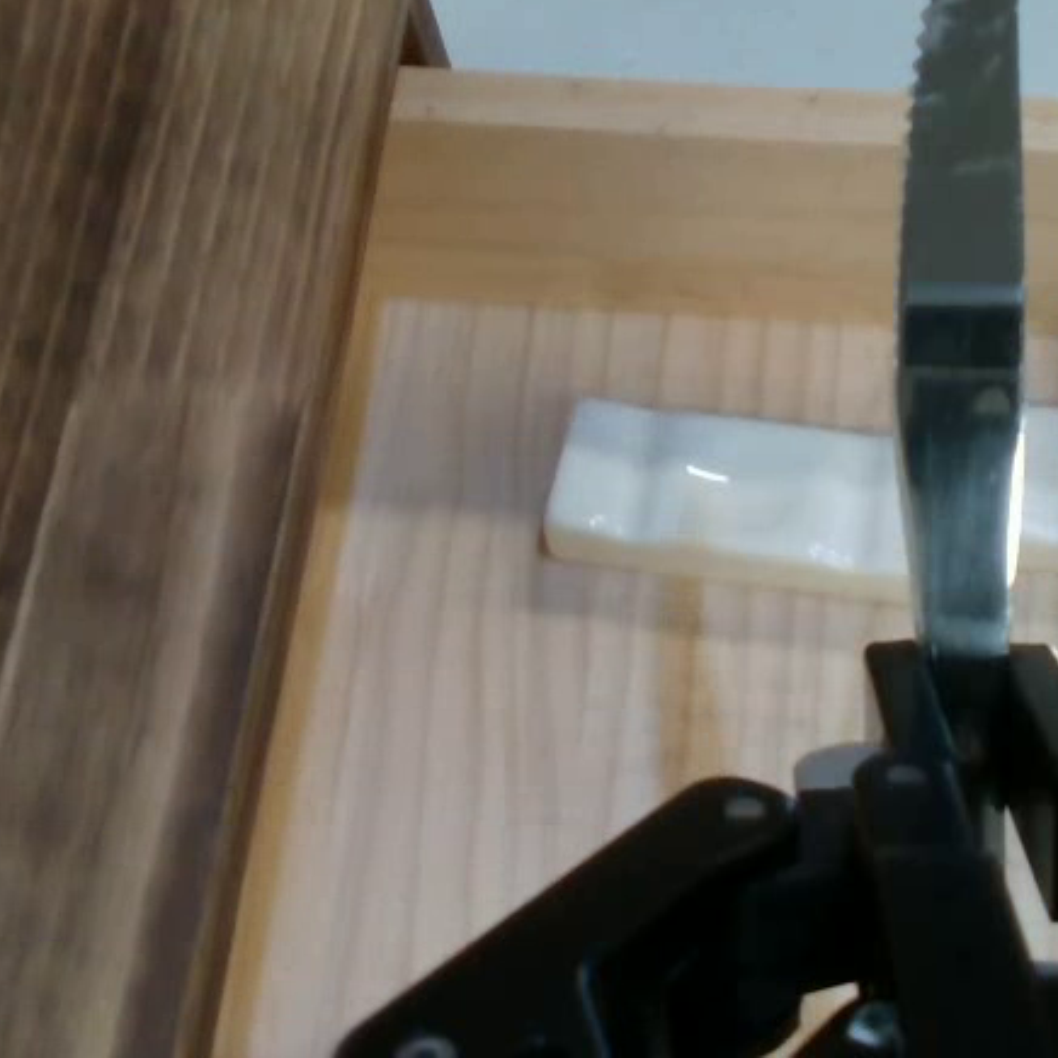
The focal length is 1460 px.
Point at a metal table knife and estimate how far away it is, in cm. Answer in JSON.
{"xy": [959, 251], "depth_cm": 14.7}
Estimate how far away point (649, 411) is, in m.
0.406
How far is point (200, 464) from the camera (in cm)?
30.0
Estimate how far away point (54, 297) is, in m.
0.317
